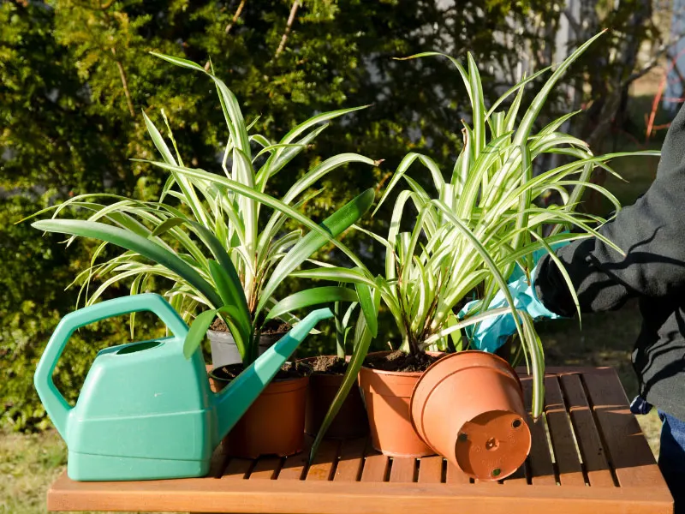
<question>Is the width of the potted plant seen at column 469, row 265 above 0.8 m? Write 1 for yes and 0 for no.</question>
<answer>0</answer>
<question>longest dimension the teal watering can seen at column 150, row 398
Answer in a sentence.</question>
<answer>I make the teal watering can seen at column 150, row 398 about 0.35 m.</answer>
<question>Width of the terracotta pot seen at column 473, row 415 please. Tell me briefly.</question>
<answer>Somewhere near 0.16 m.</answer>
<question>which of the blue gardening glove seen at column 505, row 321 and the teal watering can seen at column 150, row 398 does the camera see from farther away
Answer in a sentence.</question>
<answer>The more distant is the blue gardening glove.</answer>
